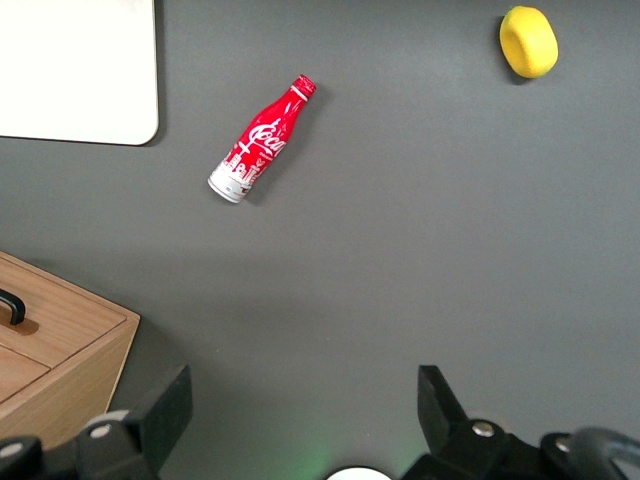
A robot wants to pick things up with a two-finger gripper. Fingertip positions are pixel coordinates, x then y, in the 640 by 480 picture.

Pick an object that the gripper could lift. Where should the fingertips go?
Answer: [[246, 121], [287, 156]]

